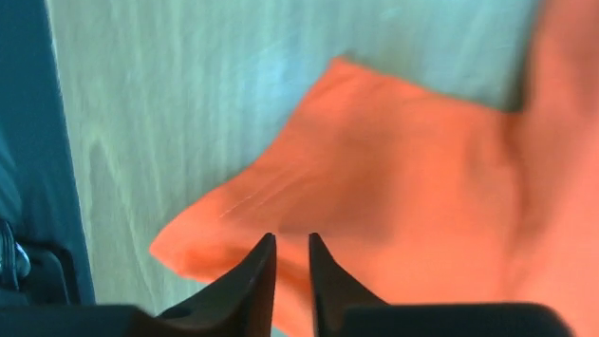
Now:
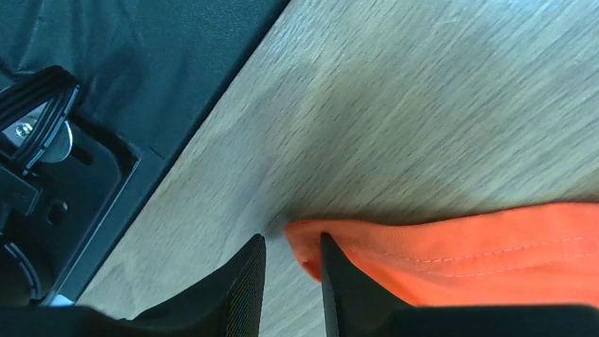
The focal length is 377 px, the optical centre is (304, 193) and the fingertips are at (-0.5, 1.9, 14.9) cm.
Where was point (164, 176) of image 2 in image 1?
[88, 252]
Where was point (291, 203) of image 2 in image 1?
[151, 230]
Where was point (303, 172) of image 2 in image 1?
[141, 207]
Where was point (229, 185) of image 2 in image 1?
[117, 239]
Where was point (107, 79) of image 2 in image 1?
[30, 209]
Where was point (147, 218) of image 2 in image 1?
[98, 286]
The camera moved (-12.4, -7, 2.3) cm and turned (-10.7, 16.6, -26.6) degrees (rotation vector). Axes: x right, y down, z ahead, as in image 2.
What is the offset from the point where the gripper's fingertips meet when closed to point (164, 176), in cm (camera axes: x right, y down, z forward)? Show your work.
Same point in image 1: (88, 252)
Lens distortion: small
Without the rotation = (88, 252) rotated by (10.7, -16.6, 26.6) degrees = (-80, 28)
Disparity in x = -80 - 164 = -244 px
Pixels from centre = -80 - 304 = -384 px
Depth = (focal length * move right - pixels from centre * move ahead) / disparity = (377 * (-12.4) - (-384) * 2.3) / (-244) = (-4674.8 - (-883.2)) / (-244) = -3791.6 / (-244) = 15.5 cm
Right of the camera = (x - centre x) * depth / focal length = (164 - 304) * 15.5 / 377 = -5.8 cm
Down from the camera = (y - centre y) * depth / focal length = (176 - 193) * 15.5 / 377 = -0.7 cm
Offset = (right, down, depth) - fingertips = (-5.8, -0.7, 15.5) - (-0.5, 1.9, 14.9) = (-5.3, -2.6, 0.6) cm
Would the fingertips close on that exact spot? no
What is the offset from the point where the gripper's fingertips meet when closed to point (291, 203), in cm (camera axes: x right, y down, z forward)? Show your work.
Same point in image 1: (151, 230)
Lens distortion: small
Without the rotation = (151, 230) rotated by (10.7, -16.6, 26.6) degrees = (19, 45)
Disparity in x = 19 - 291 = -272 px
Pixels from centre = 19 - 304 = -285 px
Depth = (focal length * move right - pixels from centre * move ahead) / disparity = (377 * (-12.4) - (-285) * 2.3) / (-272) = (-4674.8 - (-655.5)) / (-272) = -4019.3 / (-272) = 14.8 cm
Right of the camera = (x - centre x) * depth / focal length = (291 - 304) * 14.8 / 377 = -0.5 cm
Down from the camera = (y - centre y) * depth / focal length = (203 - 193) * 14.8 / 377 = 0.4 cm
Offset = (right, down, depth) - fingertips = (-0.5, 0.4, 14.8) - (-0.5, 1.9, 14.9) = (0.0, -1.5, -0.1) cm
Would the fingertips close on that exact spot? maybe
